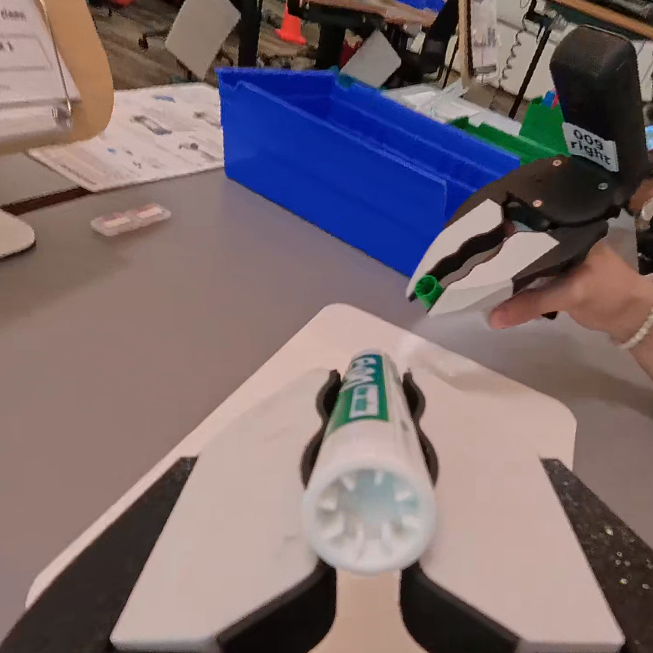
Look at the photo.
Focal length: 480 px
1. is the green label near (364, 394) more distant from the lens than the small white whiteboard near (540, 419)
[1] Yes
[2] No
[2]
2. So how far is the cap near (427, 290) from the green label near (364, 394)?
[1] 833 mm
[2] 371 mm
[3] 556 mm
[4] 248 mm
[4]
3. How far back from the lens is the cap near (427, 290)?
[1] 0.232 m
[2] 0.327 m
[2]
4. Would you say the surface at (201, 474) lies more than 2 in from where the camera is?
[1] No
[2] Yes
[2]
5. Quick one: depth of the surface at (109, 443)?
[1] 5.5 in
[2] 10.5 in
[2]
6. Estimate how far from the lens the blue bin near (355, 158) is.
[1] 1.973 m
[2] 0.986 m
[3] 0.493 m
[3]
